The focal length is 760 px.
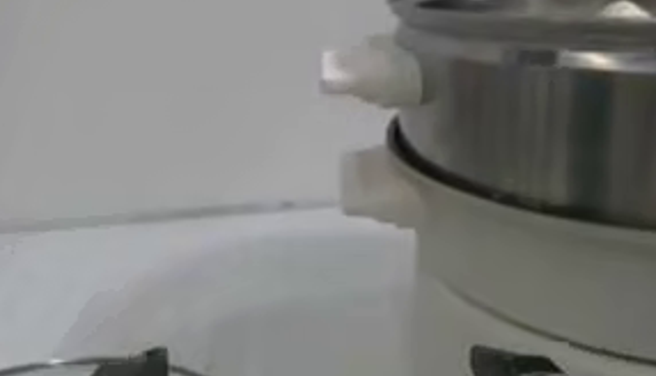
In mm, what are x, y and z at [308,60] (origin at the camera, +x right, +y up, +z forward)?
(-19, 115, 681)

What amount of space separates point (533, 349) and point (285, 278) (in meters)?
0.288

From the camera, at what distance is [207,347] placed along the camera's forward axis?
496mm

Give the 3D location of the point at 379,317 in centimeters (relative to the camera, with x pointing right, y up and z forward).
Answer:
(3.4, -8.8, 51.9)

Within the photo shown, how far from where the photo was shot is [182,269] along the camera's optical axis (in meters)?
0.607

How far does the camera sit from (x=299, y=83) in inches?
27.02

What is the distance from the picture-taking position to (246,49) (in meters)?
0.673

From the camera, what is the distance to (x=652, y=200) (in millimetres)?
267

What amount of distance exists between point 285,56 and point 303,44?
0.019 meters

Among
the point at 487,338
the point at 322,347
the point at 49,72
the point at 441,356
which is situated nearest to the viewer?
the point at 487,338

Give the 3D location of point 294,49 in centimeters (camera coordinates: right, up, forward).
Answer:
(-3.1, 12.4, 67.6)

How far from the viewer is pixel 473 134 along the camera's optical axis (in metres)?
0.315

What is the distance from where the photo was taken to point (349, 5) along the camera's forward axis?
66.6 cm

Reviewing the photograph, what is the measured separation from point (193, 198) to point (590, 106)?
0.500 m

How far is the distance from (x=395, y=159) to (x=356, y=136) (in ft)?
1.093

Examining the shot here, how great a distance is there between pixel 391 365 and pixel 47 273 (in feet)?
1.038

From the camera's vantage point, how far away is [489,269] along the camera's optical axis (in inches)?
13.01

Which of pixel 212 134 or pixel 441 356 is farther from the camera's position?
pixel 212 134

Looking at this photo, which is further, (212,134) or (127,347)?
(212,134)

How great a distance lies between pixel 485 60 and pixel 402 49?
0.065 m

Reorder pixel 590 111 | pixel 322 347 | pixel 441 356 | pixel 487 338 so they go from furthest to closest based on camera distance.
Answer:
pixel 322 347 → pixel 441 356 → pixel 487 338 → pixel 590 111

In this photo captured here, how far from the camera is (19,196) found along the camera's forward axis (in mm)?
705
